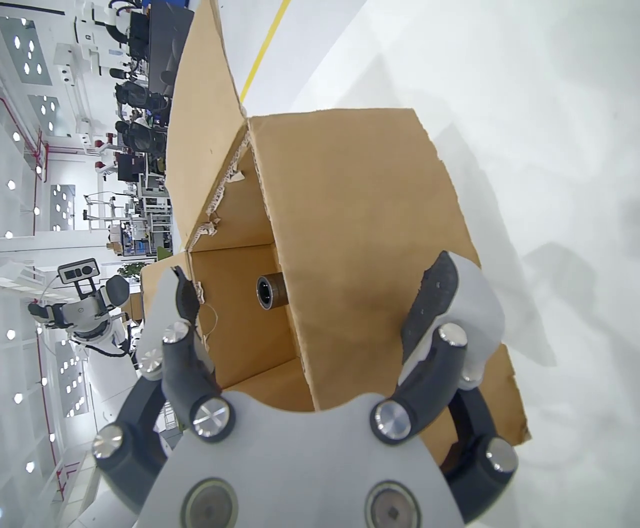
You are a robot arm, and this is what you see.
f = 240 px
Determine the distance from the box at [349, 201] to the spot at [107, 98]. Approximately 6.74 m
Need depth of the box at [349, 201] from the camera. Approximately 0.14 m
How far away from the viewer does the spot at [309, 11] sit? Approximately 1.26 m
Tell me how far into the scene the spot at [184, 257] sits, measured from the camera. Approximately 0.41 m
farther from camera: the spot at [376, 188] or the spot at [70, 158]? The spot at [70, 158]
